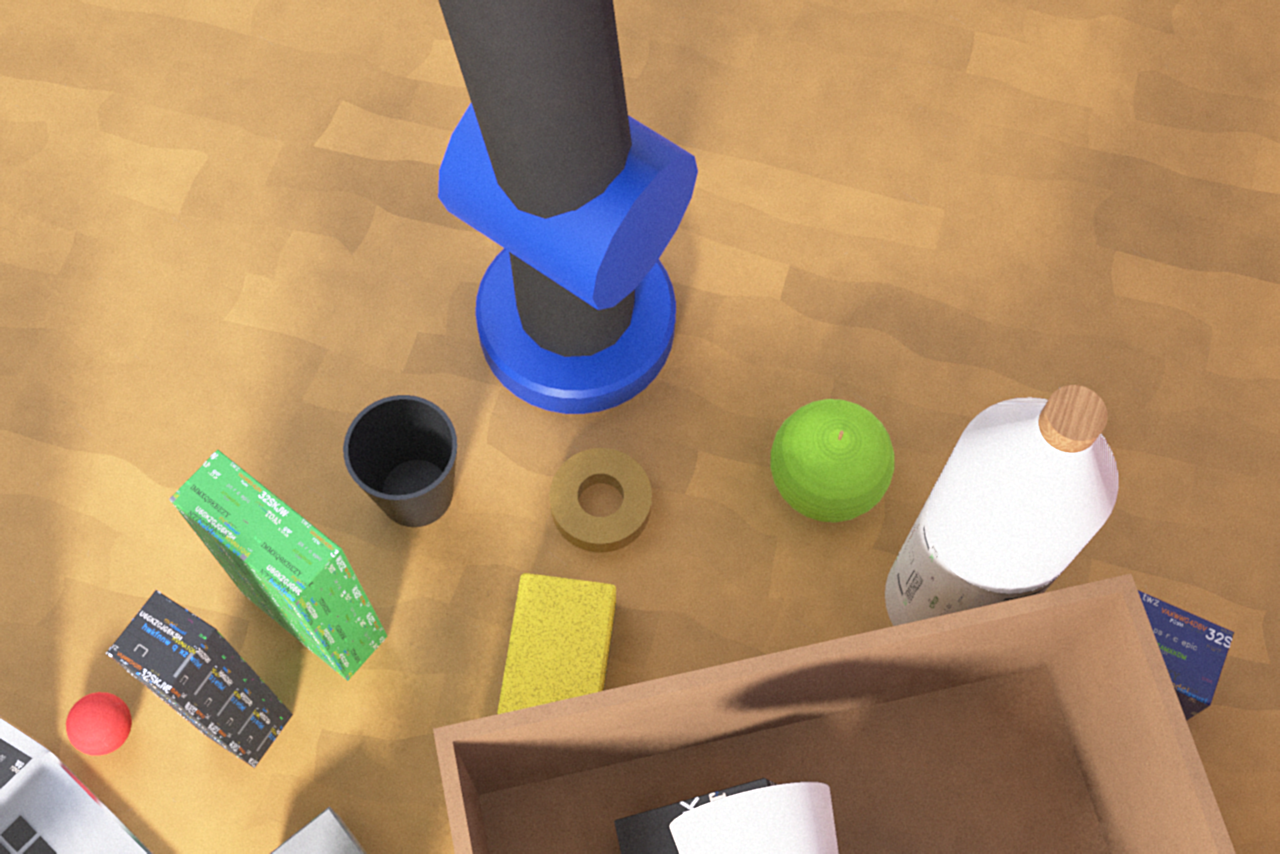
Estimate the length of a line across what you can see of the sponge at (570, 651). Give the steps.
Real size ≈ 6.4 cm
Opposite edges: (509, 643), (607, 657)
Apparent size = √((607 − 509)² + (657 − 643)²) = 99 px
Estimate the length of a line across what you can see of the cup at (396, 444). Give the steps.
Real size ≈ 8.3 cm
Opposite edges: (362, 410), (451, 499)
Apparent size = √((451 − 362)² + (499 − 410)²) = 126 px
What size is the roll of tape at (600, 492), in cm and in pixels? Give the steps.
Real size ≈ 7.4 cm
Opposite edges: (600, 448), (600, 552)
Apparent size = 552 − 448 = 104 px
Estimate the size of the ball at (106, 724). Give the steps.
Real size ≈ 3.9 cm
Opposite edges: (66, 724), (131, 724)
Apparent size = 131 − 66 = 65 px
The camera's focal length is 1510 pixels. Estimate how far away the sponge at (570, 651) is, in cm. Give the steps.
Depth = focal length × real size ÷ apparent size = 1510 × 6.4 ÷ 99 = 97.6 cm
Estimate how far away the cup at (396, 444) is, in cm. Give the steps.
Depth = focal length × real size ÷ apparent size = 1510 × 8.3 ÷ 126 = 99.5 cm
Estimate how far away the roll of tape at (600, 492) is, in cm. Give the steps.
Depth = focal length × real size ÷ apparent size = 1510 × 7.4 ÷ 104 = 107.4 cm
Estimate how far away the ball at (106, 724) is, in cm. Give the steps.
Depth = focal length × real size ÷ apparent size = 1510 × 3.9 ÷ 65 = 90.6 cm
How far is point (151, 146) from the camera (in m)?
1.161
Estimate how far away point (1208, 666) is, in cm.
93.2
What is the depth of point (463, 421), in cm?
107.2
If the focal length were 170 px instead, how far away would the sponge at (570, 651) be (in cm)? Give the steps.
Depth = focal length × real size ÷ apparent size = 170 × 6.4 ÷ 99 = 11.0 cm
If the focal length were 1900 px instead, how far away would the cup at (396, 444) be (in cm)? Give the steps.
Depth = focal length × real size ÷ apparent size = 1900 × 8.3 ÷ 126 = 125.2 cm
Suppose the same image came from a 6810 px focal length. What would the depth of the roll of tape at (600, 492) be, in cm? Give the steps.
Depth = focal length × real size ÷ apparent size = 6810 × 7.4 ÷ 104 = 484.6 cm
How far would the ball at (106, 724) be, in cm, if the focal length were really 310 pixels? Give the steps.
Depth = focal length × real size ÷ apparent size = 310 × 3.9 ÷ 65 = 18.6 cm
